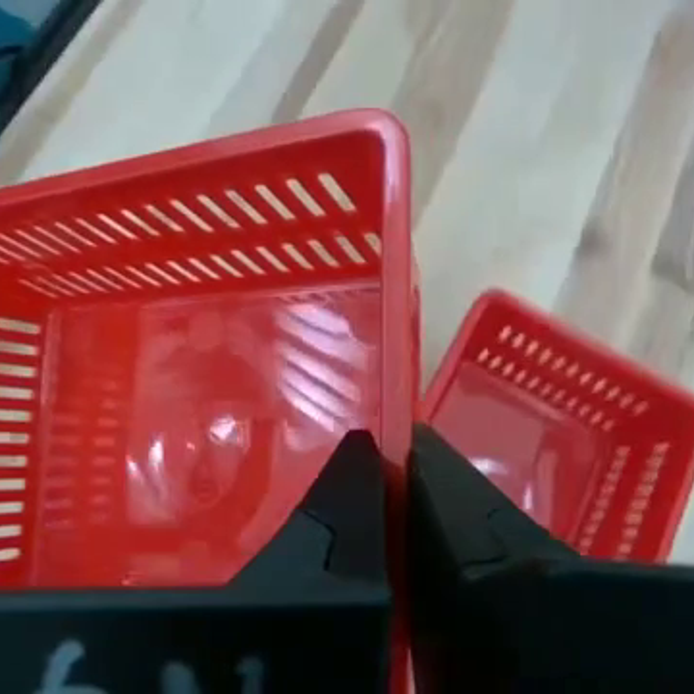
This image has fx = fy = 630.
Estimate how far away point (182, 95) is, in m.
0.361
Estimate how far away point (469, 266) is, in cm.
34.7
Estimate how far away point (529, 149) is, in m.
0.373
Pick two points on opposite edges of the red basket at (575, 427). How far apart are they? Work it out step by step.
True size ≈ 11.2 cm
Edge pixels: (441, 367), (685, 500)
Apparent size = sqrt((685 - 441)^2 + (500 - 367)^2) = 278 px
